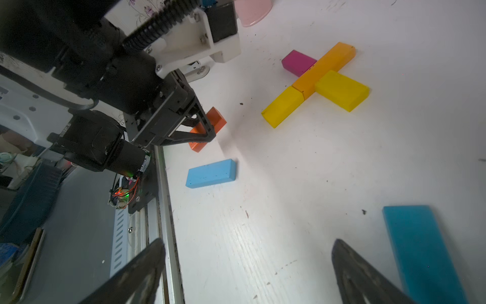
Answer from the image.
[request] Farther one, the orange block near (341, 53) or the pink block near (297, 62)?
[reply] pink block
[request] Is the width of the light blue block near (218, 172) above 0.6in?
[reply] yes
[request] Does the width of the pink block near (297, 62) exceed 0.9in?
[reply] yes
